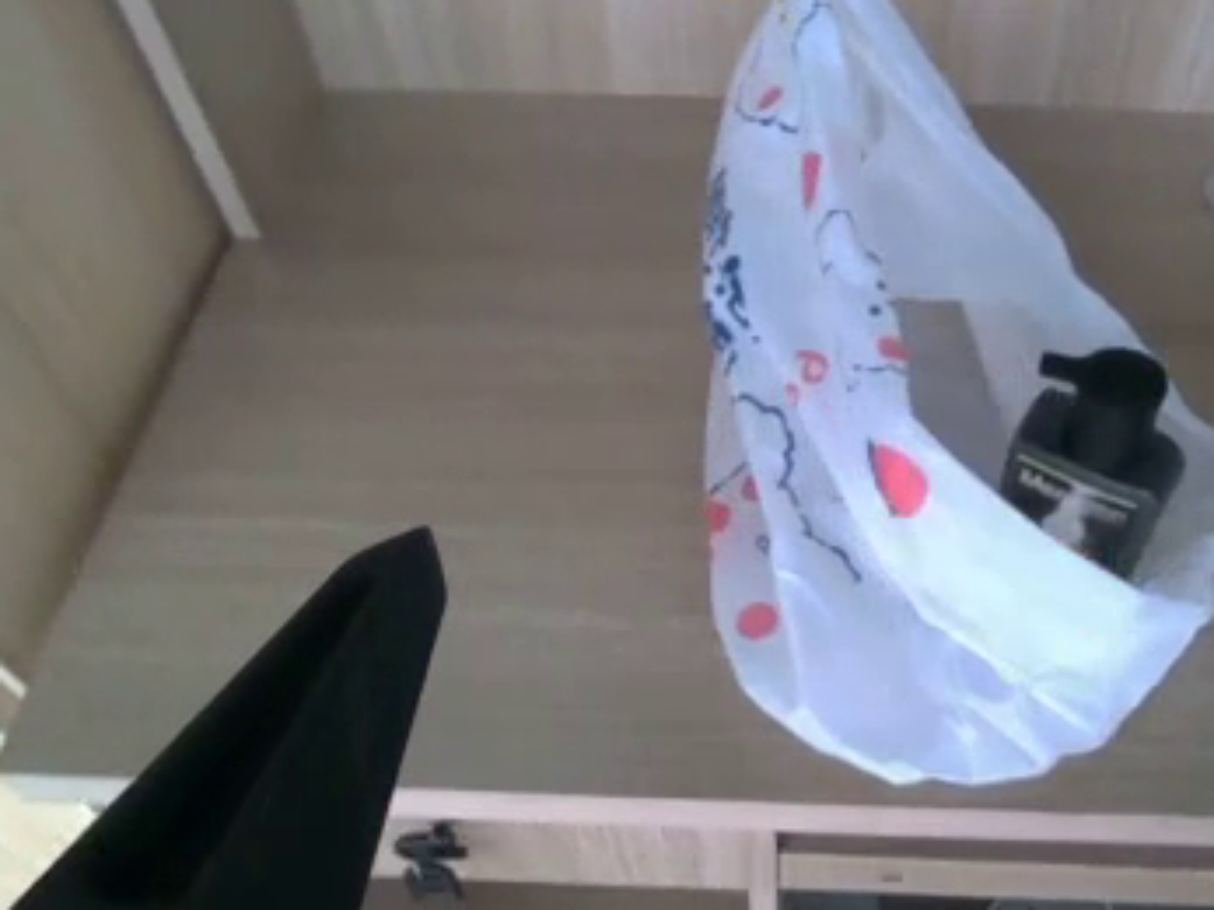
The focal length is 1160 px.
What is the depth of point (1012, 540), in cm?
39.3
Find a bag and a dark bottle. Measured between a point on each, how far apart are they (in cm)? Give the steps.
Bag: at (942, 645), depth ≈ 43.9 cm
Dark bottle: at (1093, 470), depth ≈ 43.3 cm
Gap across the image ≈ 8.6 cm
Depth gap = 43.9 - 43.3 = 0.6 cm
Total distance = sqrt(gap across the image^2 + depth gap^2) = sqrt(8.6^2 + 0.6^2) = 8.6 cm
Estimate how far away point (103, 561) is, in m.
0.53
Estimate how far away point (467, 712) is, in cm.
48.8
